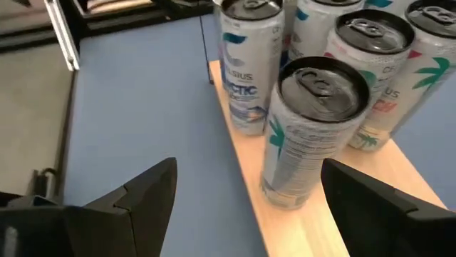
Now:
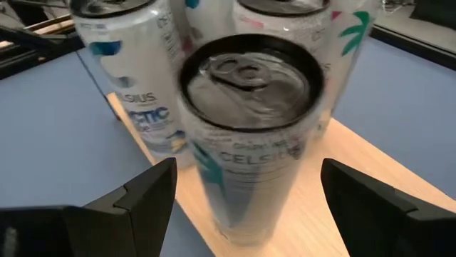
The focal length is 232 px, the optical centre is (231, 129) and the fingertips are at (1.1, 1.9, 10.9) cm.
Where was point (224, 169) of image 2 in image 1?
[285, 137]
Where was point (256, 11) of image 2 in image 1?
[345, 41]
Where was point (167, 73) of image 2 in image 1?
[267, 64]
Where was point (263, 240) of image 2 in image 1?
[292, 205]
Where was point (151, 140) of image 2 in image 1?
[236, 106]
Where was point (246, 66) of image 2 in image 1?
[321, 80]
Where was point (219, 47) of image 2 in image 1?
[310, 62]
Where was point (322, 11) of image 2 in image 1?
[396, 53]
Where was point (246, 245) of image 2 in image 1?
[277, 205]
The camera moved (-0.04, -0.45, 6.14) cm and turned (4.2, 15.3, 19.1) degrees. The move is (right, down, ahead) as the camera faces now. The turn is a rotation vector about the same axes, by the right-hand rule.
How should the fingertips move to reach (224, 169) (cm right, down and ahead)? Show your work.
In image 1: (285, 137)
Lens distortion: small
Corrected for the turn = (285, 137) rotated by (-4.2, -15.3, -19.1) degrees = (226, 146)
Parallax in y = 146 − 169 = -23 px
Pixels from centre = 146 − 129 = 17 px
Depth = (focal length × move down − pixels from centre × move ahead) ÷ parallax = (232 × (-0.45) − 17 × 6.14) ÷ (-23) = (-104.4 − 104.38) ÷ (-23) = -208.78 ÷ (-23) = 9.1 cm
Right of the camera = (x − centre x) × depth ÷ focal length = (224 − 231) × 9.1 ÷ 232 = -0.3 cm
Down from the camera = (y − centre y) × depth ÷ focal length = (169 − 129) × 9.1 ÷ 232 = 1.6 cm
From the fingertips = (right, down, depth) − fingertips = (-0.3, 1.6, 9.1) − (1.1, 1.9, 10.9) = (-1.4, -0.3, -1.8) cm
Between the fingers? yes
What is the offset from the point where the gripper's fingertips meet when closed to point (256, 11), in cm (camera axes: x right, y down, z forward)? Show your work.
In image 1: (345, 41)
Lens distortion: small
Corrected for the turn = (345, 41) rotated by (-4.2, -15.3, -19.1) degrees = (247, 46)
Parallax in y = 46 − 11 = 35 px
Pixels from centre = 46 − 129 = -83 px
Depth = (focal length × move down − pixels from centre × move ahead) ÷ parallax = (232 × (-0.45) − (-83) × 6.14) ÷ 35 = (-104.4 − (-509.62)) ÷ 35 = 405.22 ÷ 35 = 11.6 cm
Right of the camera = (x − centre x) × depth ÷ focal length = (256 − 231) × 11.6 ÷ 232 = 1.2 cm
Down from the camera = (y − centre y) × depth ÷ focal length = (11 − 129) × 11.6 ÷ 232 = -5.9 cm
From the fingertips = (right, down, depth) − fingertips = (1.2, -5.9, 11.6) − (1.1, 1.9, 10.9) = (0.1, -7.8, 0.7) cm
Between the fingers? no
